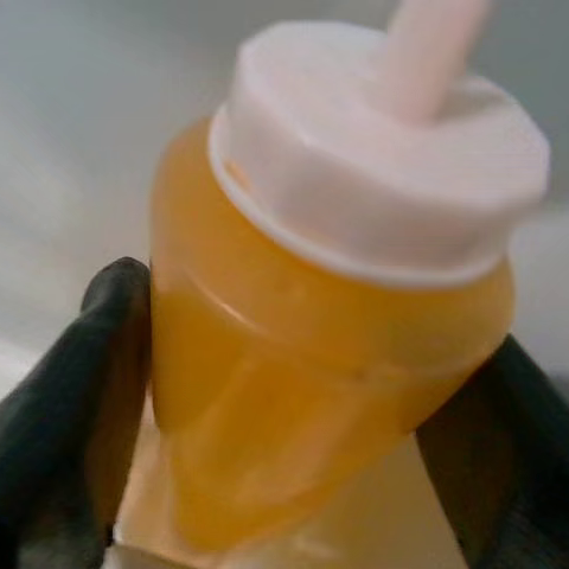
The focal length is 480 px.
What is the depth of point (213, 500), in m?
0.084
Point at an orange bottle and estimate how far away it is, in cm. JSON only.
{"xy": [347, 267], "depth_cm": 5.9}
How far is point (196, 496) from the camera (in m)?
0.085
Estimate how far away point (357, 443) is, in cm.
6.8
